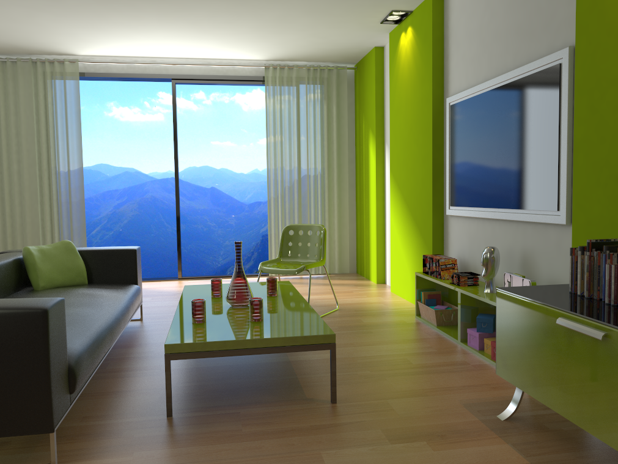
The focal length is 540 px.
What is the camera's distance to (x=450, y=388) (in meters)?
2.83

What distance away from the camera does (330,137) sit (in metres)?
6.73

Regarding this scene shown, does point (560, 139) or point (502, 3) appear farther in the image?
point (502, 3)

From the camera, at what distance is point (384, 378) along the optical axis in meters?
3.00

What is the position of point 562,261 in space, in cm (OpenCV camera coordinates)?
(140, 16, 299)

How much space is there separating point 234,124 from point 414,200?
337 inches

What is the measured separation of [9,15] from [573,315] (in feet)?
16.6

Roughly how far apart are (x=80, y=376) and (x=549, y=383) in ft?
6.35

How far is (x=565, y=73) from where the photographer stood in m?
2.87

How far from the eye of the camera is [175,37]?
551 centimetres

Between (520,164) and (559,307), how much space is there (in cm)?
148

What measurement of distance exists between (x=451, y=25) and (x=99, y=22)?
3.15m

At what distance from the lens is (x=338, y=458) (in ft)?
6.89

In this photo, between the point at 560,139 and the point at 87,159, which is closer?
the point at 560,139

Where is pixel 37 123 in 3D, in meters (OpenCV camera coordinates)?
(-3.08, -1.24, 6.17)

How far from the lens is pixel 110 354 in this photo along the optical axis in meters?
3.54

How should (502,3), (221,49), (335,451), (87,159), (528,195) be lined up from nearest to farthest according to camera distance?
(335,451)
(528,195)
(502,3)
(221,49)
(87,159)

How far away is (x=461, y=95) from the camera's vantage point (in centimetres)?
407

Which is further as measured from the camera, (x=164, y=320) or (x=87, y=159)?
(x=87, y=159)

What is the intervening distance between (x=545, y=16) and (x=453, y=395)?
7.12ft

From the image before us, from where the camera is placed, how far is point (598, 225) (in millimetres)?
2555

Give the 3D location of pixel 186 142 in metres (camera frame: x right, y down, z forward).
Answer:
(-2.83, -2.08, 12.55)

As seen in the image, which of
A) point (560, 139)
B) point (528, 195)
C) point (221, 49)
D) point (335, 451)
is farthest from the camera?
point (221, 49)
